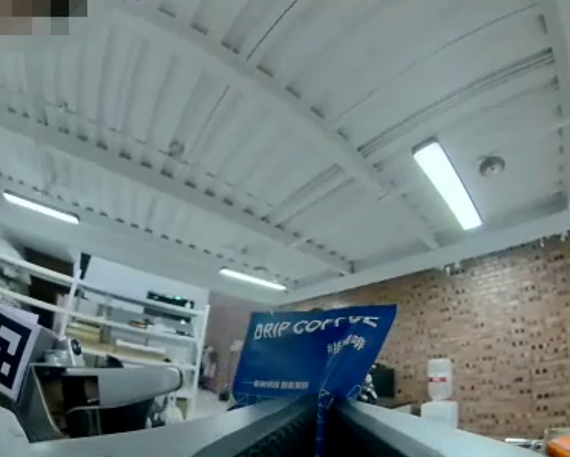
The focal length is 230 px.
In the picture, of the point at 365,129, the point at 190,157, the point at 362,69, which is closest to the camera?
the point at 362,69

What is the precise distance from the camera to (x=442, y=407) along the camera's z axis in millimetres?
1844

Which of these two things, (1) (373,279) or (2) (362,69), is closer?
(2) (362,69)

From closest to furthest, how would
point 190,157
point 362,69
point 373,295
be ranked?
point 362,69 → point 190,157 → point 373,295

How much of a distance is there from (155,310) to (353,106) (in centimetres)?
499.7

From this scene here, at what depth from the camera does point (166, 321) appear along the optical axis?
454.2 cm

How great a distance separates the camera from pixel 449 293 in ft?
8.965

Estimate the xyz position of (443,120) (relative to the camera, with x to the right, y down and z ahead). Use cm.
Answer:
(141.2, -108.1, 185.1)

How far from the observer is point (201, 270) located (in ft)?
17.884

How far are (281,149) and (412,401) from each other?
3814 mm

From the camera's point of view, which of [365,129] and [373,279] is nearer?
[365,129]

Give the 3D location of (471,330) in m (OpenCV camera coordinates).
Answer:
(2.442, 1.240, 2.248)

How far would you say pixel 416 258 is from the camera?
3.393 metres

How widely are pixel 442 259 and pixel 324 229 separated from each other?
1935 millimetres

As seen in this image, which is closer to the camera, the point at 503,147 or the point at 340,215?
the point at 503,147

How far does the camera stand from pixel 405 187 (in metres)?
2.579

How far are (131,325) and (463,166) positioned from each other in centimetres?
585.3

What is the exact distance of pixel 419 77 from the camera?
168.9 centimetres

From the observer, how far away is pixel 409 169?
245.4cm

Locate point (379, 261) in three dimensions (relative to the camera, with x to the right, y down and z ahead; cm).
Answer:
(174.4, 57.3, 404.9)

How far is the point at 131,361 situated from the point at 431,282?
535.9 centimetres

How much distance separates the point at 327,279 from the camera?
4.968 m

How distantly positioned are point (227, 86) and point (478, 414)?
461.5 centimetres
